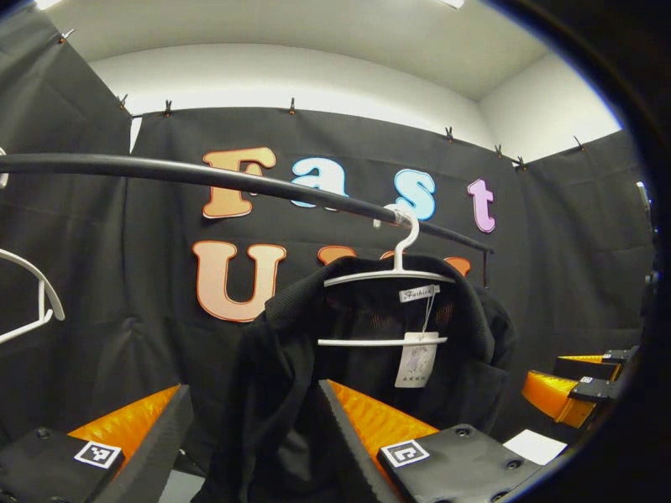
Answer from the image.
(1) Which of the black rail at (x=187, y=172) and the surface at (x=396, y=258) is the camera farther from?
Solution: surface at (x=396, y=258)
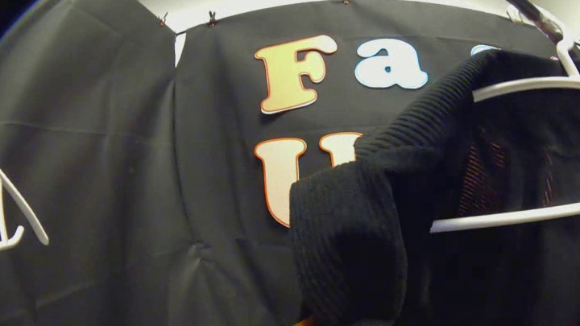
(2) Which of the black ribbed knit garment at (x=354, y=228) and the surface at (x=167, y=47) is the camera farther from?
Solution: surface at (x=167, y=47)
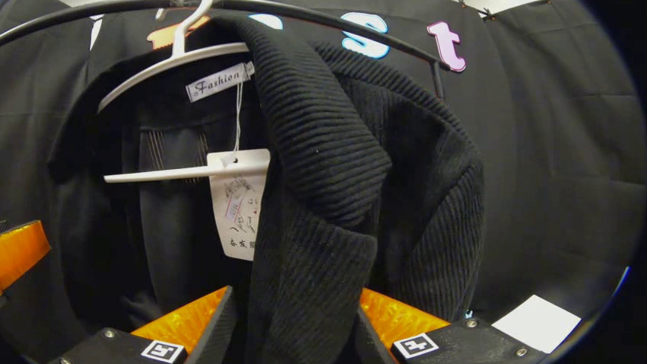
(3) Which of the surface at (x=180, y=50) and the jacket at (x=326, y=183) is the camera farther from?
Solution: surface at (x=180, y=50)
